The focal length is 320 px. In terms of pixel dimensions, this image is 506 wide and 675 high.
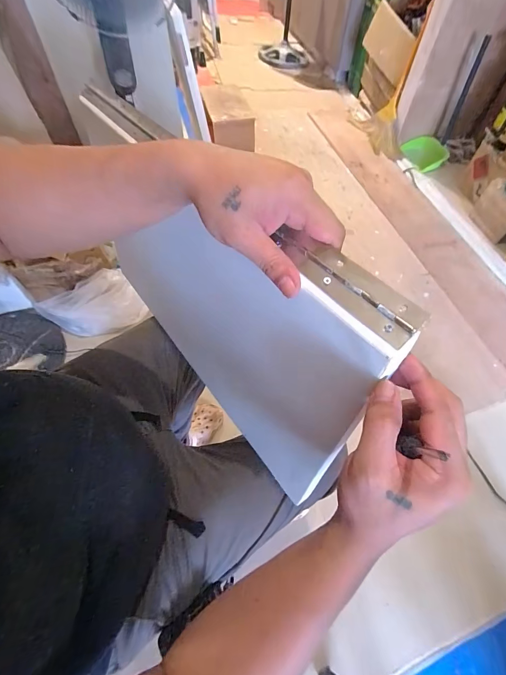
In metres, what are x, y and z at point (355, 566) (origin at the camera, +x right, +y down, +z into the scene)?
(0.074, 0.164, 0.210)

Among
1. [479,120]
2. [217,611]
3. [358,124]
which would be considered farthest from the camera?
[358,124]

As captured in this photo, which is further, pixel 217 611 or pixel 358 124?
pixel 358 124

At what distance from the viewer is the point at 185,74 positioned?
4.842 feet

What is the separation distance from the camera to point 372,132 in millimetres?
2049

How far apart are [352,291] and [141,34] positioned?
4.677ft

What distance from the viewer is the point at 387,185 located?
5.933 ft

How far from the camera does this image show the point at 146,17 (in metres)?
1.12

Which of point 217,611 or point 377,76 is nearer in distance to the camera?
point 217,611

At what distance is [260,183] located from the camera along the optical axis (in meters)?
0.24

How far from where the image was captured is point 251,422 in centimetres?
47.2

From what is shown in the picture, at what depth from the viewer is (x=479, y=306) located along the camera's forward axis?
143.7cm

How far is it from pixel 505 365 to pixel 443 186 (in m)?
1.22

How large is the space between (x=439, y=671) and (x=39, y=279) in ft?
5.29

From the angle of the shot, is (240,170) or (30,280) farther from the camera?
(30,280)

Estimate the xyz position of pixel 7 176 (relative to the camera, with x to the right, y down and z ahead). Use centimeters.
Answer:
(-22.4, -14.8, 32.7)

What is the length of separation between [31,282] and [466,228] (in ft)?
6.46

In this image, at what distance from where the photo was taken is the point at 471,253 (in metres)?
1.52

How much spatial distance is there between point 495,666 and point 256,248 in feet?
4.30

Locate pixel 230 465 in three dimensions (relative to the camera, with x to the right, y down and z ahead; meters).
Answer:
(-0.029, 0.192, 0.464)

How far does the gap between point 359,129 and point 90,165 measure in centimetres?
236.6

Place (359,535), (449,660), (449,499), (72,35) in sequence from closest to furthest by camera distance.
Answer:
(449,499)
(359,535)
(449,660)
(72,35)

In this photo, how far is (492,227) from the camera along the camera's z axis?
1.61 metres
